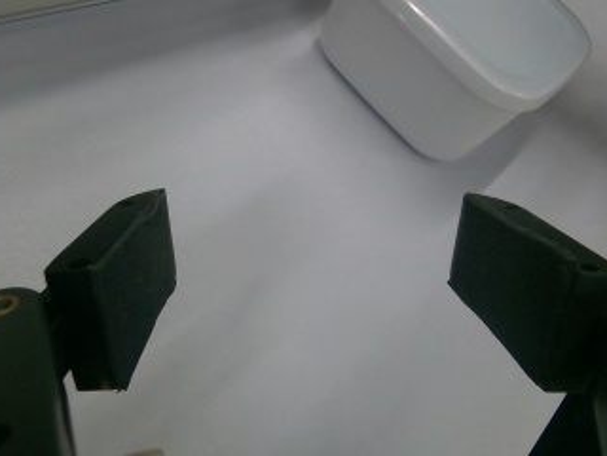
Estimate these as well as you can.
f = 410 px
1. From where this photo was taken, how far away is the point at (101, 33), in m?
0.202
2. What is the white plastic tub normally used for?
Storing things, such as food
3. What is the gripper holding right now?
Nothing, it's empty
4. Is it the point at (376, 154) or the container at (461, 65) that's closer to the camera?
container at (461, 65)
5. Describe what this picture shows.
Two dark gripper fingers are spread apart over a pale surface, with a white rounded tub near the top right.
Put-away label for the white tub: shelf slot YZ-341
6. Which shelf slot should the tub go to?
YZ-341
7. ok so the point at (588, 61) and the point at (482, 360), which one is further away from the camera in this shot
point at (588, 61)
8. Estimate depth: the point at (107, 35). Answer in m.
0.202
